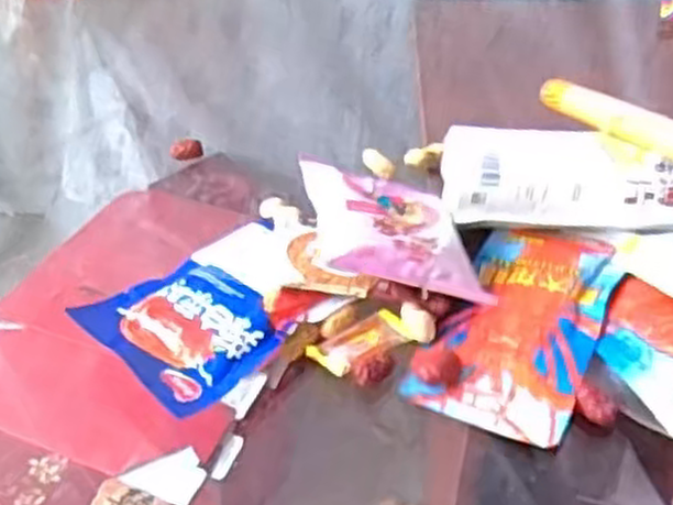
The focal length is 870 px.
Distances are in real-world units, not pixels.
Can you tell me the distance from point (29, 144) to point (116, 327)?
2.831 feet

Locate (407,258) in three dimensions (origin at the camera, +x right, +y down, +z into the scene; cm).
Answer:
(4.4, 0.3, 55.1)

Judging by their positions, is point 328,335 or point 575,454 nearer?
point 328,335

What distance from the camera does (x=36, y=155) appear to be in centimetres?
131.7

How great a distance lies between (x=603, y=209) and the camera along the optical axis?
612 mm

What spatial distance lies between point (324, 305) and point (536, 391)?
142 mm

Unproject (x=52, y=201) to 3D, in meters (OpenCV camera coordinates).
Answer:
(-0.461, -0.082, 1.389)

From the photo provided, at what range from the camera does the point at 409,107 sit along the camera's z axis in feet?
3.98

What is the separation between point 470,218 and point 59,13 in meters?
0.68

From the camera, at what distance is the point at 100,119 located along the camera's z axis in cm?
116.5

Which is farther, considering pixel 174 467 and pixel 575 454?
pixel 575 454

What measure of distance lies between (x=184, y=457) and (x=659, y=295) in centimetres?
45.2

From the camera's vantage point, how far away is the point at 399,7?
1.11m

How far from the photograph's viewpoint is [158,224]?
115.9cm

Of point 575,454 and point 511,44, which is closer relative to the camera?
point 575,454

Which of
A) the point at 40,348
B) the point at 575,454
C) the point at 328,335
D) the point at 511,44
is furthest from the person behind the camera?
the point at 511,44

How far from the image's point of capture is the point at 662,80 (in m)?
1.17

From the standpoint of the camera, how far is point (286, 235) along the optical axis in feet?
1.98

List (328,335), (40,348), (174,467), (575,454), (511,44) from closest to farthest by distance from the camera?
(328,335)
(174,467)
(575,454)
(40,348)
(511,44)

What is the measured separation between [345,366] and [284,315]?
0.05 m

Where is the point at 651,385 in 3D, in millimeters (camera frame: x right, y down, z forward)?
(178, 75, 509)

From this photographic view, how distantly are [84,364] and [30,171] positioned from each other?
1.422ft

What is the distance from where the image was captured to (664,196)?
60.7 cm
